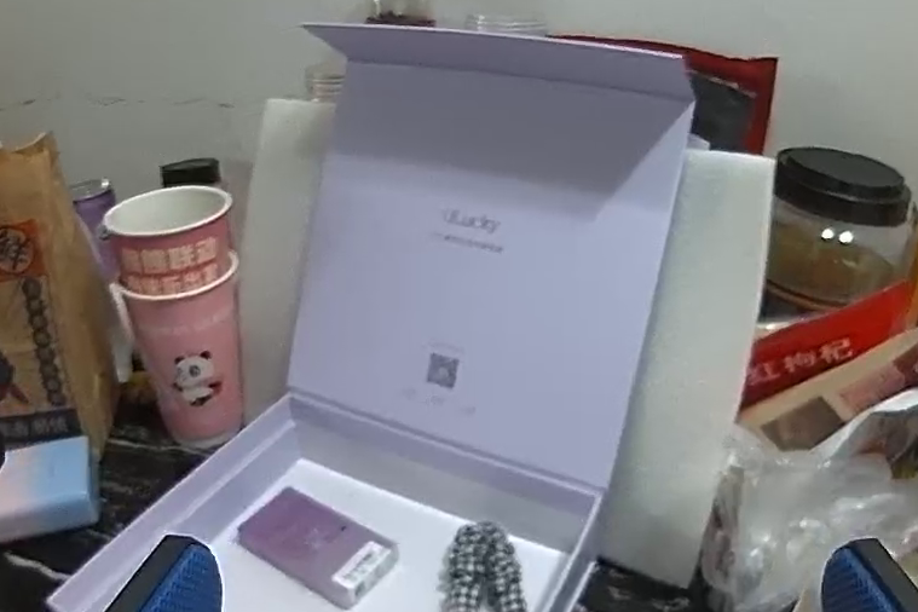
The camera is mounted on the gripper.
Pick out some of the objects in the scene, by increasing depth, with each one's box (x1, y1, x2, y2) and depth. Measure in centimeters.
1. small purple box: [235, 487, 397, 610]; 42.0 cm
2. pink paper cup: [102, 186, 233, 298]; 42.2 cm
3. pink paper cup: [115, 254, 243, 449]; 46.3 cm
4. glass jar black lid: [774, 146, 911, 226]; 50.7 cm

